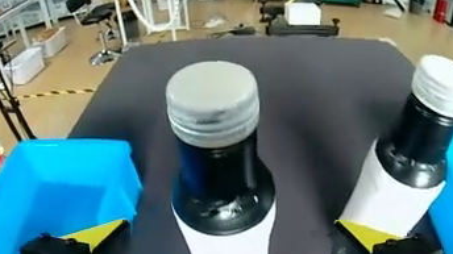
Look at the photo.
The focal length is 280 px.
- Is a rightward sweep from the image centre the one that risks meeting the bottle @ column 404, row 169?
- yes
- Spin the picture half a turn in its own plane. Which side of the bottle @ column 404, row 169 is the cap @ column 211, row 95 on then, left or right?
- right
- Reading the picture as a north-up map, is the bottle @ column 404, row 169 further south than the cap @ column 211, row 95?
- yes
